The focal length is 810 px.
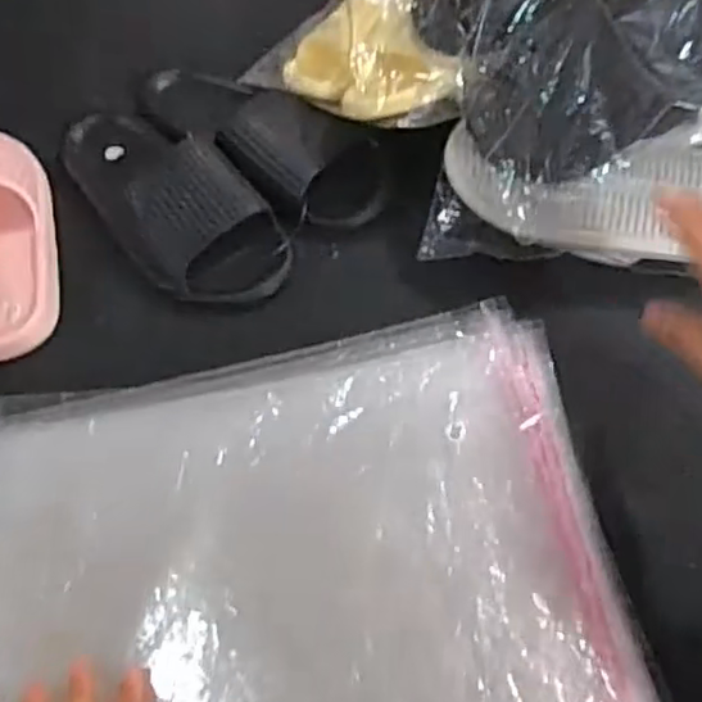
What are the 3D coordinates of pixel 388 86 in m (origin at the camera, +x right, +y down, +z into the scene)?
(0.031, -0.202, 0.628)

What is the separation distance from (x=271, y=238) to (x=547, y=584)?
0.36 metres

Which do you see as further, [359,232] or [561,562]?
[359,232]

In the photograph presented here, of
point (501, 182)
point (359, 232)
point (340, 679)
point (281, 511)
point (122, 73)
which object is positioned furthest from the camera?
point (122, 73)

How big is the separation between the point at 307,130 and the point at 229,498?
326 millimetres

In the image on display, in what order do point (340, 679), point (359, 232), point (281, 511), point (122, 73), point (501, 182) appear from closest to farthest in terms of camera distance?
point (340, 679), point (281, 511), point (501, 182), point (359, 232), point (122, 73)

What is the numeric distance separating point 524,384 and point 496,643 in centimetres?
17.0

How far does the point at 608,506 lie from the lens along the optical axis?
1.720ft

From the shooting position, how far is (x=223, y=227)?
67.3cm

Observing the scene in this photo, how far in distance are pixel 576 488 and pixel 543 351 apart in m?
0.10

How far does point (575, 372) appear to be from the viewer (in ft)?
1.89

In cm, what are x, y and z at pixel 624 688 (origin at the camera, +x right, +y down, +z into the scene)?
(15.6, 19.2, 43.6)

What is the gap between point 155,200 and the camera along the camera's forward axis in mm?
675

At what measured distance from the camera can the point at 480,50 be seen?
1.961 ft

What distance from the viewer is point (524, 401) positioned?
532 millimetres

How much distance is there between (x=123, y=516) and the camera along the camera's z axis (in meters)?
0.54

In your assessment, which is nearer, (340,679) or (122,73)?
(340,679)

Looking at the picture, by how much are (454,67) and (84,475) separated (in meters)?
0.40

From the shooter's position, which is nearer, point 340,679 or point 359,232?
point 340,679

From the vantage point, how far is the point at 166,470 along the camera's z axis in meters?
0.54

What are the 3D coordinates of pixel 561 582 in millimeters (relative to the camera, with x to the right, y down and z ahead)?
(129, 142, 477)

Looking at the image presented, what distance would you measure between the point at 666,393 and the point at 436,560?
205 mm

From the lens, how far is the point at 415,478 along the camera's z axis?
0.52 m
